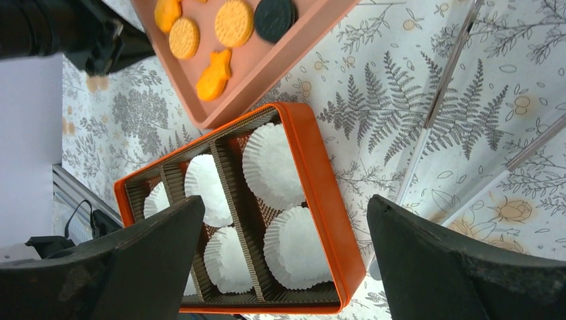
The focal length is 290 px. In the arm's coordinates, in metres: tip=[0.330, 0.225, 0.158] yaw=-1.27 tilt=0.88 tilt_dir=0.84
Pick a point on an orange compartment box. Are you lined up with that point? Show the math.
Orange compartment box: at (327, 193)
Spot straight below the gripper: (370, 161)
Offset right in the image ≈ -0.033 m
Offset up in the image ≈ -0.029 m
Image right, in the arm's axes = (cos(yaw), sin(yaw)) = (cos(-1.27), sin(-1.27)) = (0.296, -0.955)
Image up, in the arm's axes = (-sin(yaw), cos(yaw)) = (0.955, 0.296)
Move = offset right * image right + offset up * image up = -0.033 * (0.296, -0.955) + (-0.029) * (0.955, 0.296) = (-0.037, 0.023) m
Goal = tip + move = (0.330, 0.225) + (-0.037, 0.023) = (0.293, 0.248) m
Distance to move = sqrt((-0.037)^2 + 0.023^2) = 0.044 m
Lined up (within 0.02 m)? 0.044 >= 0.02, so no
